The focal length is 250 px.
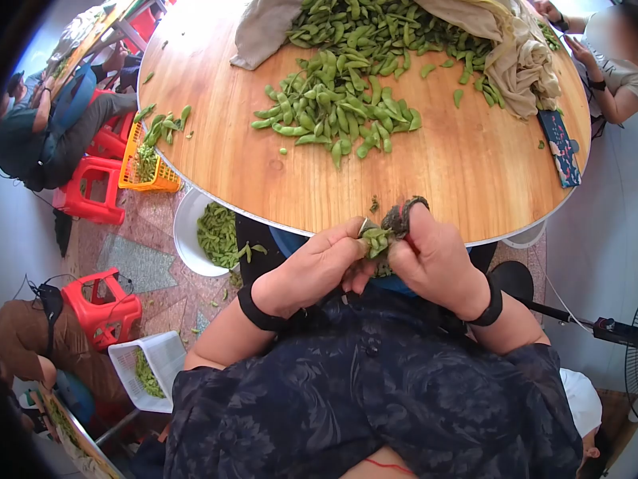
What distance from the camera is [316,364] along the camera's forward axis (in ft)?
0.677

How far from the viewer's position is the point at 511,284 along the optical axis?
936 millimetres

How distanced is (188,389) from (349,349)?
0.177m

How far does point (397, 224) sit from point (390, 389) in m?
0.151

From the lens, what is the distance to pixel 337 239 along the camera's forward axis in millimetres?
231

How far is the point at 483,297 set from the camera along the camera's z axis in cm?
20.9

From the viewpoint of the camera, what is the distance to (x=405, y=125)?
0.910 ft

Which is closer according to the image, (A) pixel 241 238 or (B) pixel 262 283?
(B) pixel 262 283

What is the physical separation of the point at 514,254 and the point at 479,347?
1056 millimetres

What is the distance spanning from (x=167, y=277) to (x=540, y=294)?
2.049 meters

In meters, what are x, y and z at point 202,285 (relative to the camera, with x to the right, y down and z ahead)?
(-0.582, 0.221, 1.103)

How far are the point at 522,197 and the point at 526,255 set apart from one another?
3.461 feet

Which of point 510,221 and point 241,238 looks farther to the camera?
point 241,238

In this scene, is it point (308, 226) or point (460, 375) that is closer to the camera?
point (460, 375)

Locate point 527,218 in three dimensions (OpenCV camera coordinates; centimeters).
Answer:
(31.0, -3.3, 26.7)

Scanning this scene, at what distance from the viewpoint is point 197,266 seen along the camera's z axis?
72.2cm

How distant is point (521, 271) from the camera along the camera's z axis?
93.7cm

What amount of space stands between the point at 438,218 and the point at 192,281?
1.173 meters

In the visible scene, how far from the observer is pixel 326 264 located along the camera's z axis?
21.4 cm

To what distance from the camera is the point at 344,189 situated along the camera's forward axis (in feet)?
0.955

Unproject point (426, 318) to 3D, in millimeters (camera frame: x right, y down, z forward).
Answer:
(146, 110, 301)

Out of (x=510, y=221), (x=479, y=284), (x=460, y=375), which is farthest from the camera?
(x=510, y=221)

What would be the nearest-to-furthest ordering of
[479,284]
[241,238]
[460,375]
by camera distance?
[460,375], [479,284], [241,238]
